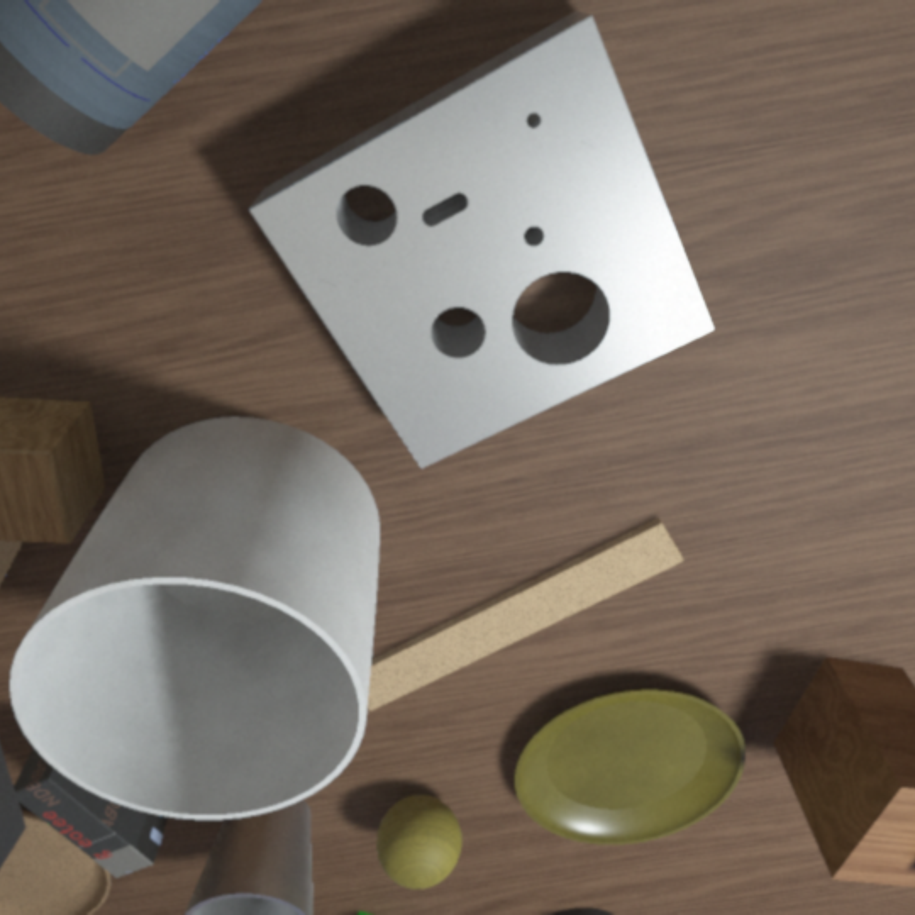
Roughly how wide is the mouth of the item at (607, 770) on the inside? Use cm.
15
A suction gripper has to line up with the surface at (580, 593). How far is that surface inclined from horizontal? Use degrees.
0
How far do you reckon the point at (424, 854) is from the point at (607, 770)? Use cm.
13
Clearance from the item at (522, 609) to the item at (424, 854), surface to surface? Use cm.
8
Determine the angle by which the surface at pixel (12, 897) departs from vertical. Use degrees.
89
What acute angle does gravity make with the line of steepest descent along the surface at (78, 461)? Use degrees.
0
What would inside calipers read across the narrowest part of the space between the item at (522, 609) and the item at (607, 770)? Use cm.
6
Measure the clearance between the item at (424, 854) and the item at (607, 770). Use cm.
4
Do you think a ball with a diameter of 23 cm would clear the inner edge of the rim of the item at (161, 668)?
no
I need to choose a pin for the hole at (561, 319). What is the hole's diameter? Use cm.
4
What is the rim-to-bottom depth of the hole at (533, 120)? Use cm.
1
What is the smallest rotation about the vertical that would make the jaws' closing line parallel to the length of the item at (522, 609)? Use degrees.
30
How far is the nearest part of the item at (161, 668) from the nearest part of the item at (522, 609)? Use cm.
5
